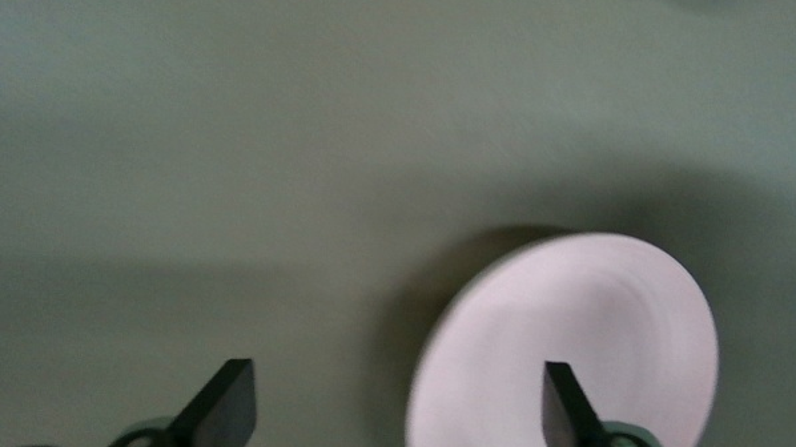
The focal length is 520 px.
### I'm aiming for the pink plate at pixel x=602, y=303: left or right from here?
Right.

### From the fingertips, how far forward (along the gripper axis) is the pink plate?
141 millimetres.

